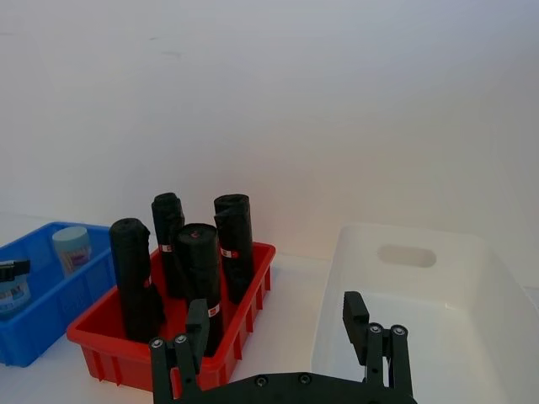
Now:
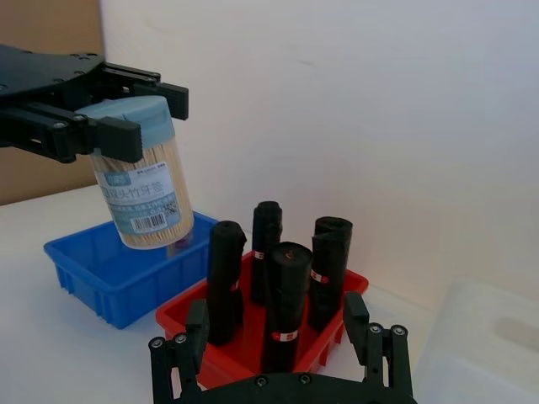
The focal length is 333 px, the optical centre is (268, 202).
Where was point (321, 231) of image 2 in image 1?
[221, 209]
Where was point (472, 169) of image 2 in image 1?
[337, 130]
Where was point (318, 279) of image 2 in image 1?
[229, 256]
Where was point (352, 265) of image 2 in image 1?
[258, 239]
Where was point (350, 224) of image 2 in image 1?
[246, 197]
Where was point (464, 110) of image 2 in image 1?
[320, 81]
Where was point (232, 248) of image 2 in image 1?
[136, 242]
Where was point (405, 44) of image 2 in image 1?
[261, 28]
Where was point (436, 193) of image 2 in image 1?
[314, 157]
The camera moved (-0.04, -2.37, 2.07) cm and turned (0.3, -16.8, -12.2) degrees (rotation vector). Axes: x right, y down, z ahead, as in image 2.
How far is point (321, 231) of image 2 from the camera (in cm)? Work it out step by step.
Match in image 1: (221, 209)
Lens distortion: small
Corrected for the turn = (221, 209) rotated by (-0.3, 16.8, 12.2) degrees = (318, 211)
Shift in y = 211 - 231 = -20 px
Pixels from centre = 211 - 202 = 9 px
Depth = (focal length * move down - pixels from centre * move ahead) / shift = (333 * (-2.37) - 9 * 2.07) / (-20) = (-789.21 - 18.63) / (-20) = -807.84 / (-20) = 40.4 cm
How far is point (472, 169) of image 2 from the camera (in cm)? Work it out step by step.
Match in image 1: (337, 130)
Lens distortion: small
Corrected for the turn = (337, 130) rotated by (-0.3, 16.8, 12.2) degrees = (464, 153)
Shift in y = 153 - 169 = -16 px
Pixels from centre = 153 - 202 = -49 px
Depth = (focal length * move down - pixels from centre * move ahead) / shift = (333 * (-2.37) - (-49) * 2.07) / (-16) = (-789.21 - (-101.43)) / (-16) = -687.78 / (-16) = 43.0 cm
